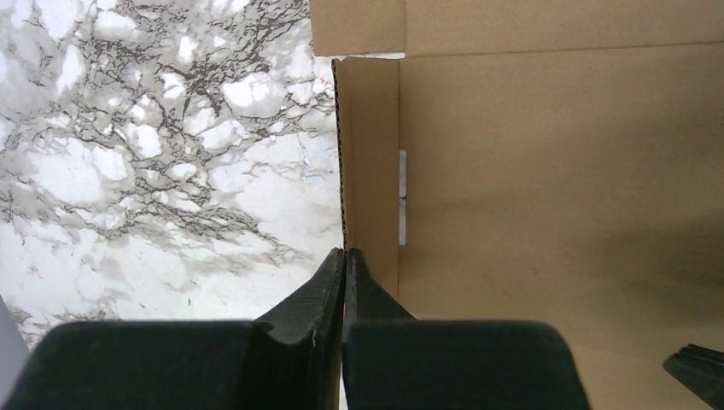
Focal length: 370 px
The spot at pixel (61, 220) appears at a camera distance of 300 millimetres.
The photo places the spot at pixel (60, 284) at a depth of 332 millimetres.
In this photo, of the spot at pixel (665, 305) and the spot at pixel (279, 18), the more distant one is the spot at pixel (279, 18).
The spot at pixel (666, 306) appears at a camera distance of 154 millimetres.
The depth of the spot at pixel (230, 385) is 31 millimetres.
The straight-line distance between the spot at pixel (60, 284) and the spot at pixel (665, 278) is 442 millimetres.
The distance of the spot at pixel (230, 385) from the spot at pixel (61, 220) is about 359 millimetres.
